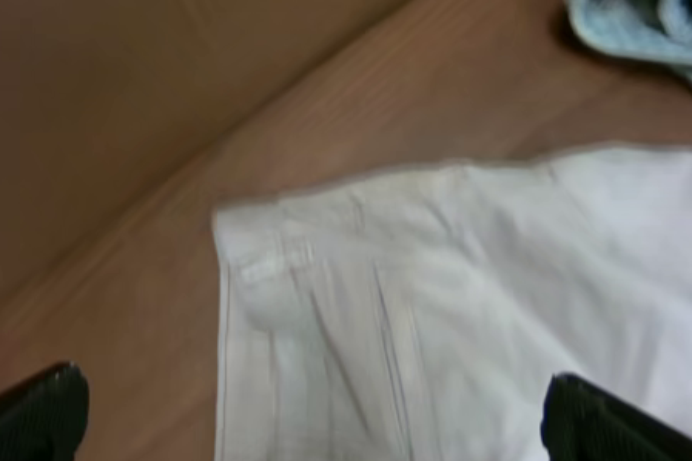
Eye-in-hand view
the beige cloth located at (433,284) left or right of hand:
right
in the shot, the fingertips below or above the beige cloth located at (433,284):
below
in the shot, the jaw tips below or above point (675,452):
above
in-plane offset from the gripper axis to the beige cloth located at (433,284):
84 mm right, 132 mm down
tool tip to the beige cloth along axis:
232 mm
